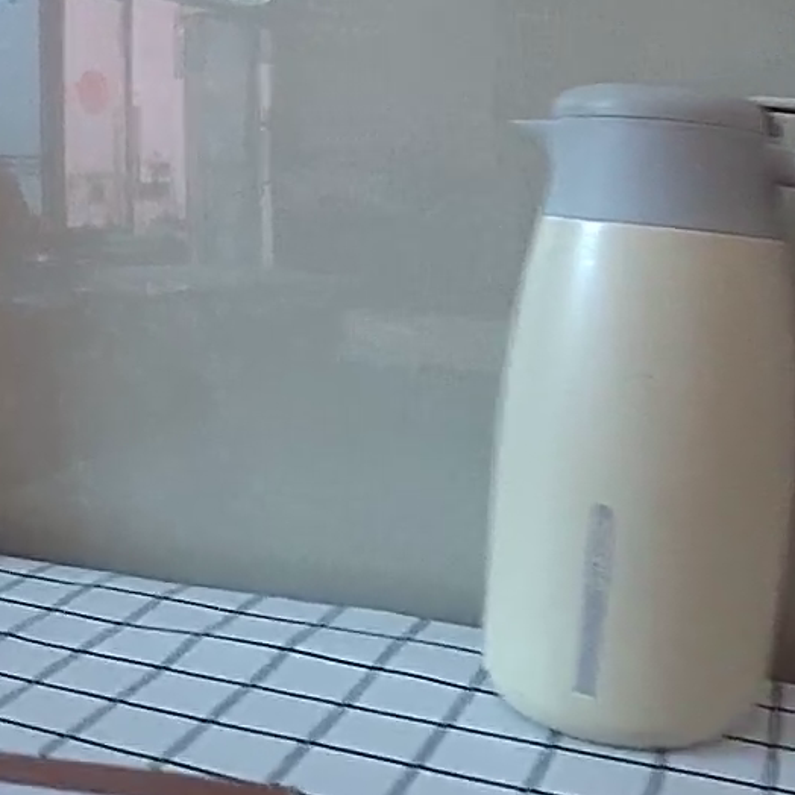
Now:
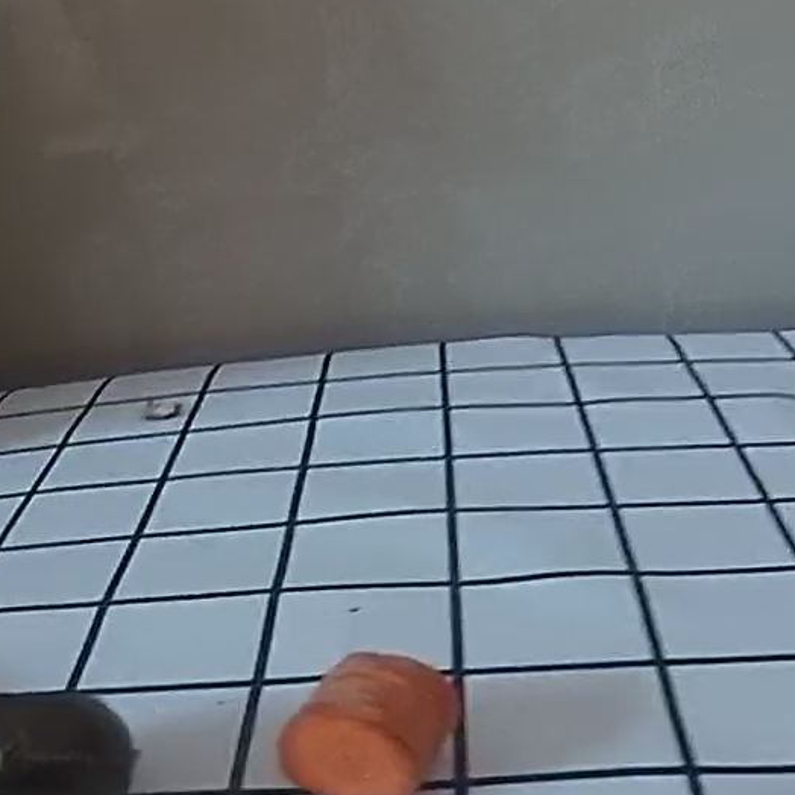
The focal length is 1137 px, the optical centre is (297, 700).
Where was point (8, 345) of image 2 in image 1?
[778, 637]
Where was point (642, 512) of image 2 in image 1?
out of view
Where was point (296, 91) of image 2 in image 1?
out of view
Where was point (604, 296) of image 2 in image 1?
out of view
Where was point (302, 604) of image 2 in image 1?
out of view
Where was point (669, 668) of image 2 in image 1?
out of view
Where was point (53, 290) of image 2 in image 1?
out of view
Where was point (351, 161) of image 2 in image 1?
out of view
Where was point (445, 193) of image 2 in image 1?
out of view
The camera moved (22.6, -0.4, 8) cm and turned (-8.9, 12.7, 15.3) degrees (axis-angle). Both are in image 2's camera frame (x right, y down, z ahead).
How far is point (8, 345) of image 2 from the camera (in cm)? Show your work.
Same point in image 1: (778, 637)
Lens distortion: too large to triangulate
Depth ≈ 48.6 cm
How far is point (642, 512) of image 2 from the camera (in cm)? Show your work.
Same point in image 1: out of view, so can't triangulate
Depth ≈ 31.2 cm
